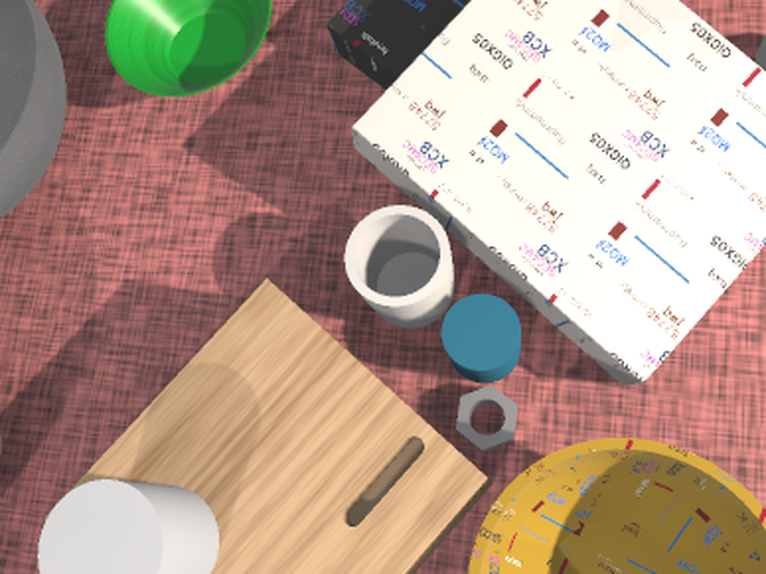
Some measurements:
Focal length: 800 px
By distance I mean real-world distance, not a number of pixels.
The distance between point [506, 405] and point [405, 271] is 3 inches.
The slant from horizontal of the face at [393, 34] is 0°.
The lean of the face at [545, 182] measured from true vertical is 78°.
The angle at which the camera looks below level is 71°.
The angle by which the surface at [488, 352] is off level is 0°.
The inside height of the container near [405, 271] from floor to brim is 2 inches.
